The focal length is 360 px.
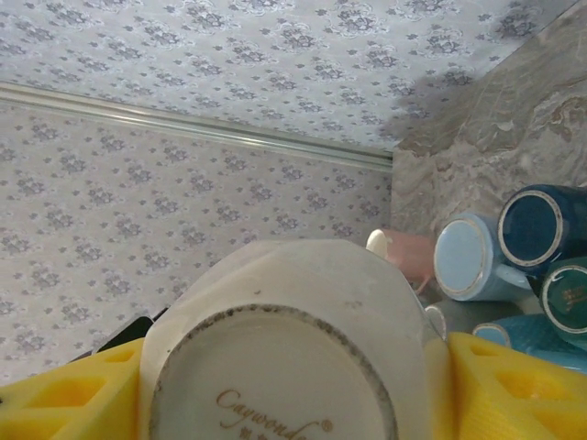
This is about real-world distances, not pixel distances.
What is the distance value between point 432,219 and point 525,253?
1.031 ft

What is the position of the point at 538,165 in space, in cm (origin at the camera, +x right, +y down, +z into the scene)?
(29.4, -6.6, 42.7)

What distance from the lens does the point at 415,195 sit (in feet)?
2.316

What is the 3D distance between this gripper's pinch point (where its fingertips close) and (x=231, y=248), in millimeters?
683

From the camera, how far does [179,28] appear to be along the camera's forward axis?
0.513 meters

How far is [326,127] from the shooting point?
766 millimetres

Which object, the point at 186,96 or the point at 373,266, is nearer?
the point at 373,266

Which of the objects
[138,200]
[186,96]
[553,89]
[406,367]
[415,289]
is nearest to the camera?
[406,367]

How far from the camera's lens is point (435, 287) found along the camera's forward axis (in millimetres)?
600

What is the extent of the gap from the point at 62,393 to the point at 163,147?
2.521 feet

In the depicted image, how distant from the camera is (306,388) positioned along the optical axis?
6.5 centimetres

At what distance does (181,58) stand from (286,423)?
24.57 inches

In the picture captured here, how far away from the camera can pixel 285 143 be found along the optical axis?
814 millimetres

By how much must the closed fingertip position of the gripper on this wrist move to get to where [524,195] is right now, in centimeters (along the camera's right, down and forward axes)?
(21.5, -5.9, 24.1)

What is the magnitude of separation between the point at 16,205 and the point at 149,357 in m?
0.805

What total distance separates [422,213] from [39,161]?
0.761 m

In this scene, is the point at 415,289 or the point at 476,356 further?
the point at 415,289

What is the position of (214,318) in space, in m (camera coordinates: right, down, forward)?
(-0.015, 0.018, 0.067)

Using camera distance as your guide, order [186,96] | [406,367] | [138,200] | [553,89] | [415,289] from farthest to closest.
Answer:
1. [138,200]
2. [186,96]
3. [415,289]
4. [553,89]
5. [406,367]

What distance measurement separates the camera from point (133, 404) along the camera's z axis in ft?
0.238

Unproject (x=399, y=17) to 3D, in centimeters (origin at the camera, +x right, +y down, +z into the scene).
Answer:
(13.5, -26.1, 45.6)

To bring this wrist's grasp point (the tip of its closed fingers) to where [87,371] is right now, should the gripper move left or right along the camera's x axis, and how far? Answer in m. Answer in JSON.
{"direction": "left", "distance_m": 0.044}

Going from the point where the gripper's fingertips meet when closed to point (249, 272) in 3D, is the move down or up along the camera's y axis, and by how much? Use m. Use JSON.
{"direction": "up", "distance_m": 0.025}

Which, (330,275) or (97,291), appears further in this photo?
(97,291)

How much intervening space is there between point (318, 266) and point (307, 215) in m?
0.739

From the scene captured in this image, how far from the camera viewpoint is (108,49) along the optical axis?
570mm

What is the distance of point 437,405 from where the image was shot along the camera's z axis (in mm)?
69
